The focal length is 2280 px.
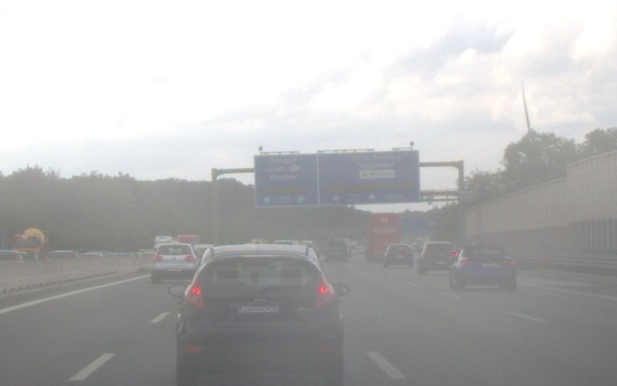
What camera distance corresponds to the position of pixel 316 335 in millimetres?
20650

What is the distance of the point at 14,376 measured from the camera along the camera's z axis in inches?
977

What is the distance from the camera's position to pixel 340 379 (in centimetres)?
2111

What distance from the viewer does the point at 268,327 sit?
20.6 meters

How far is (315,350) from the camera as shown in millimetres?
20712

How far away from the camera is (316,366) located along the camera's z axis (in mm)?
20718
